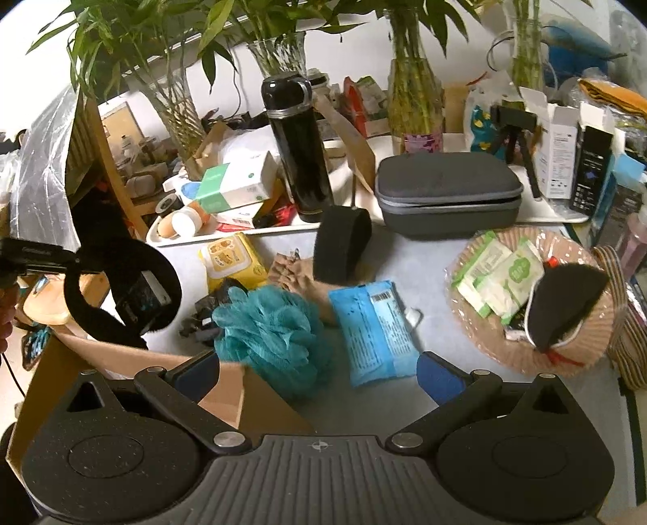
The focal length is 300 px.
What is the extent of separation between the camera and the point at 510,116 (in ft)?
1.163

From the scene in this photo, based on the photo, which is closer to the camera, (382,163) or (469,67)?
(382,163)

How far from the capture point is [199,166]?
21.57 inches

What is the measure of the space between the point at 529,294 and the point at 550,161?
244 millimetres

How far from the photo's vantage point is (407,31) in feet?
1.188

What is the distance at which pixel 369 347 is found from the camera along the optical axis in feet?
1.035

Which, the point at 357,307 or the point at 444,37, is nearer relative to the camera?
the point at 357,307

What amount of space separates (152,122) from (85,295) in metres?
0.895

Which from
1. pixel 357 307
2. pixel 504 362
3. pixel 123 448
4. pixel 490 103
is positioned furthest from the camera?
pixel 490 103

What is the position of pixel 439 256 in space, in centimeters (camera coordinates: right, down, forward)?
(16.3, -3.2, 39.1)

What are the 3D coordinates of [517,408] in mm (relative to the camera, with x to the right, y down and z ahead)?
(51, 33, 61)

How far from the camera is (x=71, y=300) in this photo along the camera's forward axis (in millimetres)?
225

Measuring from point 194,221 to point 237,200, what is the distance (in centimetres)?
9.1

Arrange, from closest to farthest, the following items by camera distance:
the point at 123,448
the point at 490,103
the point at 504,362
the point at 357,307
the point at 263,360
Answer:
the point at 123,448, the point at 263,360, the point at 504,362, the point at 357,307, the point at 490,103

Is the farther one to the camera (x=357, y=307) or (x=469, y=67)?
(x=469, y=67)

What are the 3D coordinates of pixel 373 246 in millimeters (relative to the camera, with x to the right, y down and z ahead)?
(76, -48, 428)

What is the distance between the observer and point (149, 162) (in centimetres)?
102.1

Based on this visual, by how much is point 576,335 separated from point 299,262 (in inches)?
14.57

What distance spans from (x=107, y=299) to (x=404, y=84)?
69.5 cm

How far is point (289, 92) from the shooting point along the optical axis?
0.328 metres

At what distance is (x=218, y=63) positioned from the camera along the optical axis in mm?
867

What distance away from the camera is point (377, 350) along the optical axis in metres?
0.310

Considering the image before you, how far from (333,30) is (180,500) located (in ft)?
1.753
